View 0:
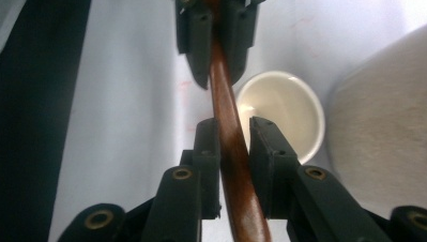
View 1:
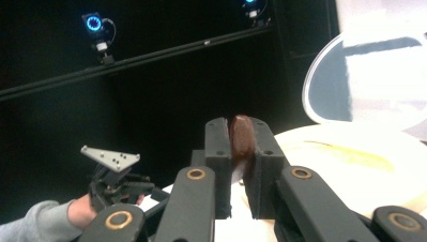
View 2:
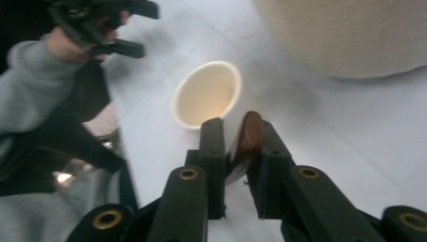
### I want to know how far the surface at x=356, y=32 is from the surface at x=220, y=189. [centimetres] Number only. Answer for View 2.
12.6

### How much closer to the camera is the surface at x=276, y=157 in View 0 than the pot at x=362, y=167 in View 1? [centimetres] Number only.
19.3

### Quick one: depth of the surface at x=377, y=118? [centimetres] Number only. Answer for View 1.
26.9

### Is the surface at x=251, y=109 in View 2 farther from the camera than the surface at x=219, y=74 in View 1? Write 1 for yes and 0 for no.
0

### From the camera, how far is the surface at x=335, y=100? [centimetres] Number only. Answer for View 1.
32.1

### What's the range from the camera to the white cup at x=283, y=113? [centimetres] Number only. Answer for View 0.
18.4

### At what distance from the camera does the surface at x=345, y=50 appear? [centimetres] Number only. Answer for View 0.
27.1

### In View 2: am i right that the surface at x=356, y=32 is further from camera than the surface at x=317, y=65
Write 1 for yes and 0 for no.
0

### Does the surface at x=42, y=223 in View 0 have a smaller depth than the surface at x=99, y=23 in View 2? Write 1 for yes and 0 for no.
1

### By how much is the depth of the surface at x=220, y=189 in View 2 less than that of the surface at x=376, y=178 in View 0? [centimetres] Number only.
9.0

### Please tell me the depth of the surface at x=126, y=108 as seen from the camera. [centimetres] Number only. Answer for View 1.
121.4

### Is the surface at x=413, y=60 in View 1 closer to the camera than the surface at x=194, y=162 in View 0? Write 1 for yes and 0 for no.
0

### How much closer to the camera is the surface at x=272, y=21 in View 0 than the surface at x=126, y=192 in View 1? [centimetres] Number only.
16.8

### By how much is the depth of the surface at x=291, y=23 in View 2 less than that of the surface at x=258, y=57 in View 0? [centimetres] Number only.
8.6

